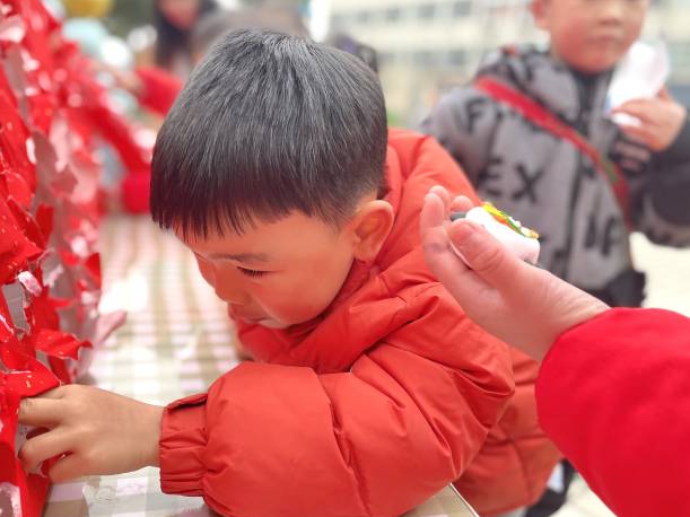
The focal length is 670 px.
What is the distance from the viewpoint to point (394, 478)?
0.43 metres

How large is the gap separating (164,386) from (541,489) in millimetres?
391

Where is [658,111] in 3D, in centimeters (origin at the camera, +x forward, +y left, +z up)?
(86, -39, 19)

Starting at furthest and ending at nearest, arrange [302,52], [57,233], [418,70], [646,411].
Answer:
[418,70] > [57,233] > [302,52] > [646,411]

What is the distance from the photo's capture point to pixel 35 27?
75 cm

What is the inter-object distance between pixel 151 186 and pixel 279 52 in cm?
14

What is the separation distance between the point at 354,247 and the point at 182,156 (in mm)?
150

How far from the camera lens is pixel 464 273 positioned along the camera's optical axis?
426 mm

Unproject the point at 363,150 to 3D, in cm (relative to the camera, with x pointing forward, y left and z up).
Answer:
(51, -1, 8)

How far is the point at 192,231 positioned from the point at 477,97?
0.56 m

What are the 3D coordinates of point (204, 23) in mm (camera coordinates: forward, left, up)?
(1671, 349, 586)

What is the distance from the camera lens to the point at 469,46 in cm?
239

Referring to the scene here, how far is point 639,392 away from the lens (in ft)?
1.15

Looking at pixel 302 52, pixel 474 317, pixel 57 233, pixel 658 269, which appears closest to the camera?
pixel 474 317

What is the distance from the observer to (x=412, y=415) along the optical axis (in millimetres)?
447

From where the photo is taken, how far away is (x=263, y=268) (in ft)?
1.57

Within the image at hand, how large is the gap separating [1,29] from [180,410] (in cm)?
39

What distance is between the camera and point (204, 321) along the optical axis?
2.72 feet

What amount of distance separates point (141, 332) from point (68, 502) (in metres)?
0.33

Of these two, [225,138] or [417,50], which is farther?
[417,50]

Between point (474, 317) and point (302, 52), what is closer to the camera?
point (474, 317)

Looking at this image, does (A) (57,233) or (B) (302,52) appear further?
(A) (57,233)

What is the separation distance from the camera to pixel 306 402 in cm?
45
